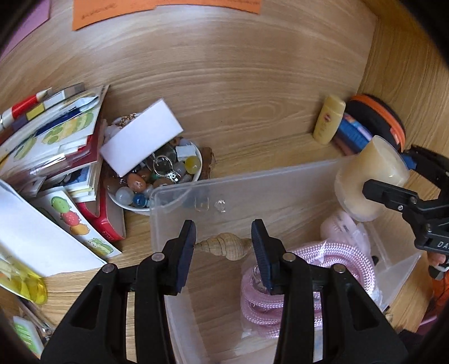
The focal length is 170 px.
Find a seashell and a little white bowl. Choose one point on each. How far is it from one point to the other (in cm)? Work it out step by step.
Seashell: at (228, 245), depth ≈ 11.7 cm
Little white bowl: at (144, 210), depth ≈ 13.8 cm
Gap in the image plane ≈ 7.6 cm
Depth gap = 13.8 - 11.7 = 2.1 cm
Straight-line distance = sqrt(gap in the image plane^2 + depth gap^2) = sqrt(7.6^2 + 2.1^2) = 7.9 cm
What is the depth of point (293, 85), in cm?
23.2
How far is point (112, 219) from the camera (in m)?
0.138
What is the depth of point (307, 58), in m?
0.198
